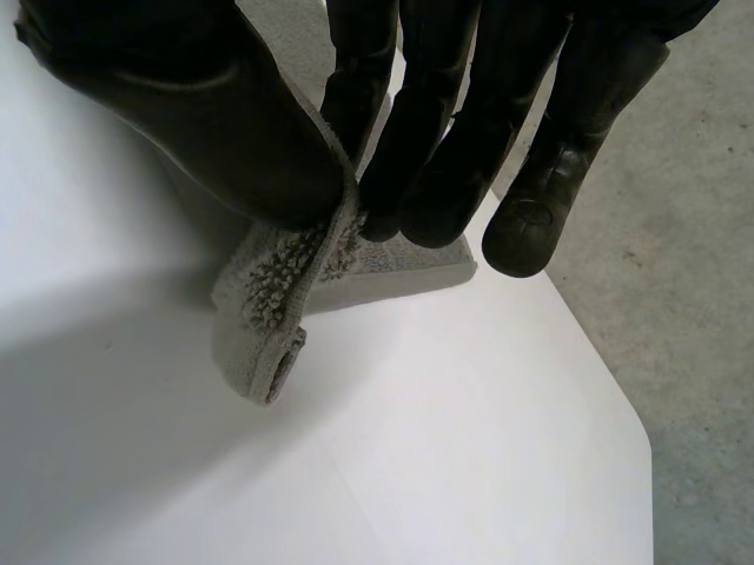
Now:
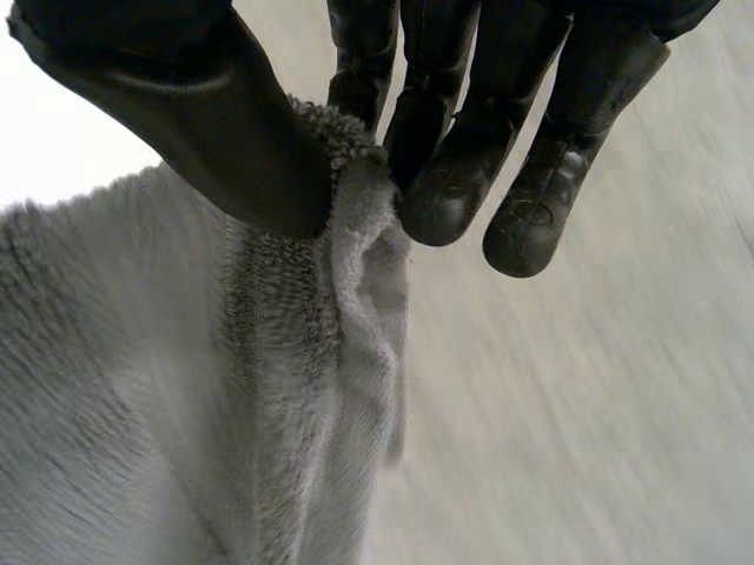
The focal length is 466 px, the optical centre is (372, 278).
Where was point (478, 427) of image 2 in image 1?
[706, 201]
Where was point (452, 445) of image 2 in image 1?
[680, 225]
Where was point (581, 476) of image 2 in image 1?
out of view
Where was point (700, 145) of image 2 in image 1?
out of view
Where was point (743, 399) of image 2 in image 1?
out of view
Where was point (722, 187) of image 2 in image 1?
out of view
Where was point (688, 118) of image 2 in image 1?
out of view
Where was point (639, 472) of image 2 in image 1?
out of view
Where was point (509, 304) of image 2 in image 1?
[722, 66]
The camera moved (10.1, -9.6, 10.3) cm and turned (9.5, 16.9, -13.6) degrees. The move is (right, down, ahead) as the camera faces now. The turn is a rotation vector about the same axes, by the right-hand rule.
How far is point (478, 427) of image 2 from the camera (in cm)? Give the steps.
Match in image 1: (706, 201)
Lens distortion: small
With the camera's turn undone = (706, 201) rotated by (-9.5, -16.9, 13.6) degrees = (529, 338)
Parallax in y = 338 - 427 = -89 px
Pixels from centre = 338 - 278 = 60 px
Depth = (focal length * move down - pixels from centre * move ahead) / parallax = (466 * (-9.6) - 60 * 10.3) / (-89) = (-4473.6 - 618) / (-89) = -5091.6 / (-89) = 57.2 cm
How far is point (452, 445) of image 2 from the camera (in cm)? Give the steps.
Match in image 1: (680, 225)
Lens distortion: small
With the camera's turn undone = (680, 225) rotated by (-9.5, -16.9, 13.6) degrees = (507, 354)
Parallax in y = 354 - 445 = -91 px
Pixels from centre = 354 - 278 = 76 px
Depth = (focal length * move down - pixels from centre * move ahead) / parallax = (466 * (-9.6) - 76 * 10.3) / (-91) = (-4473.6 - 782.8) / (-91) = -5256.4 / (-91) = 57.8 cm
